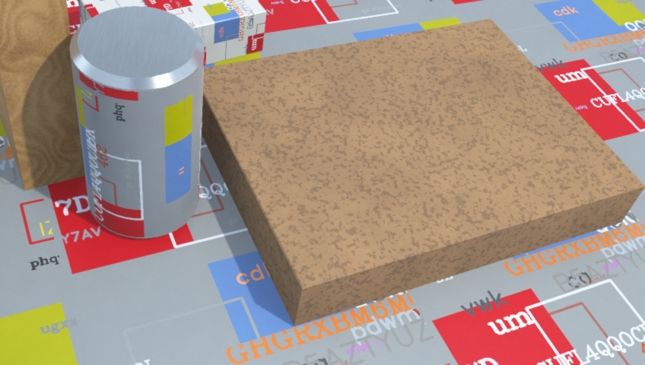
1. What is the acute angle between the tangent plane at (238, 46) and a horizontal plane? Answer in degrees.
90 deg.
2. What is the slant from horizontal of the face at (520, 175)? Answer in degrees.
0 deg.
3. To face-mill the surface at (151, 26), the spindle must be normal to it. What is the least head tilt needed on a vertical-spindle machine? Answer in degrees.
0 deg.
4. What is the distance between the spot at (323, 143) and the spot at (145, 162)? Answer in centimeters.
11.9 cm.
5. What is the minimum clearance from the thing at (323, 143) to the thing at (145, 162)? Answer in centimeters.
1.8 cm.
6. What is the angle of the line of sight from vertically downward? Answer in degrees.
43 deg.
